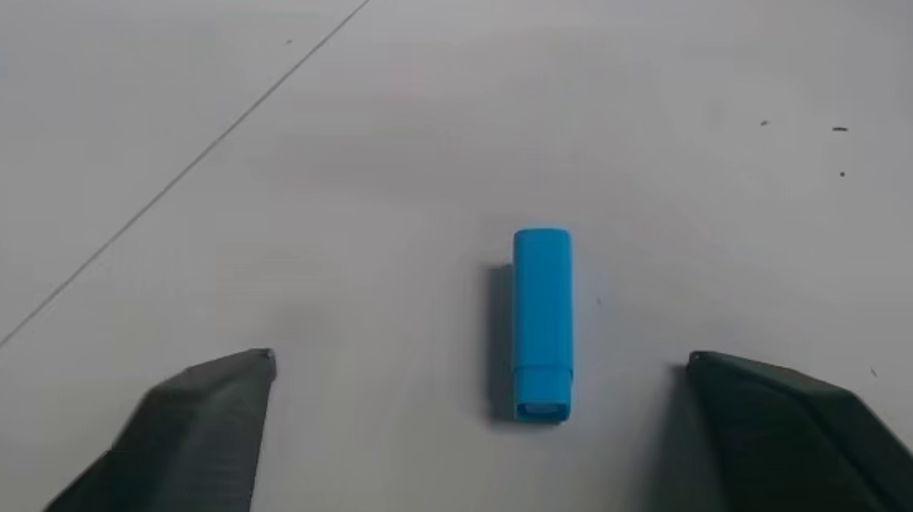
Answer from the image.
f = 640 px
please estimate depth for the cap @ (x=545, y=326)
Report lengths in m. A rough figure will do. I'd say 0.10 m.
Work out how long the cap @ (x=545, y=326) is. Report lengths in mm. Somewhere around 33 mm.
